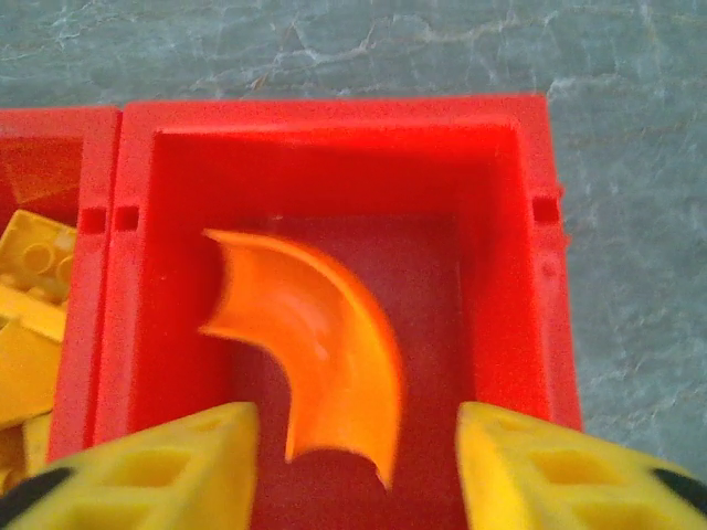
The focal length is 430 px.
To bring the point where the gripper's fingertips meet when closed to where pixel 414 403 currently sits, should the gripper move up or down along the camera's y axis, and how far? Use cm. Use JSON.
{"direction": "down", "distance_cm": 2.3}

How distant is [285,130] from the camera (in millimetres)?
119

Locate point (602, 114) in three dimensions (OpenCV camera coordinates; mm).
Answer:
(117, -70, 205)

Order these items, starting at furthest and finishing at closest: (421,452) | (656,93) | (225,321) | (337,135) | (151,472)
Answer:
(656,93), (421,452), (225,321), (337,135), (151,472)

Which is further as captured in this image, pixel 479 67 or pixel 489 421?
pixel 479 67

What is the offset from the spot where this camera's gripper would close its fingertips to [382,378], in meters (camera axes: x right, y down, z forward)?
(0.007, 0.001, 0.041)

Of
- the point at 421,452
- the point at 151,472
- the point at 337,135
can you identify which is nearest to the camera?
the point at 151,472

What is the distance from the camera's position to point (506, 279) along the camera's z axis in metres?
0.130

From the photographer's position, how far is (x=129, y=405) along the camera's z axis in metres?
0.104

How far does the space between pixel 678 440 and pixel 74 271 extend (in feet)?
0.742

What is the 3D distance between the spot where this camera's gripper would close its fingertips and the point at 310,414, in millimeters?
53

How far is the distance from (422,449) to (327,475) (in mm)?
39

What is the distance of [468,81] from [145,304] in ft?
0.580

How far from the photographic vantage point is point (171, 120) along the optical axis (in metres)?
0.119

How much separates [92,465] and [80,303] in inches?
2.35

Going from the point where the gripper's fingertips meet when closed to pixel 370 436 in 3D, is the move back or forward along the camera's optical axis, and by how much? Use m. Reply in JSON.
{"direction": "forward", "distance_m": 0.043}

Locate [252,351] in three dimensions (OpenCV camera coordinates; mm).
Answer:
(-44, 38, 181)

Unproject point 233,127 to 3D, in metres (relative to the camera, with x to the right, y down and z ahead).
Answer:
(-0.034, -0.037, 0.119)

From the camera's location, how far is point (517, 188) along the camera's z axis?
0.389 feet

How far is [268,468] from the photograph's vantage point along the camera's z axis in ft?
0.566

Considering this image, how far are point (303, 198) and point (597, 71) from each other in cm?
16.0

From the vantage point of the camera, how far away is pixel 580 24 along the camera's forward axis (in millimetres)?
215

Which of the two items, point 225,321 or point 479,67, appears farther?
point 479,67

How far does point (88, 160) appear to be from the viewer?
118mm

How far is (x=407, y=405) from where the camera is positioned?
17.6 cm

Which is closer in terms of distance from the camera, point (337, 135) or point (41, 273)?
point (337, 135)
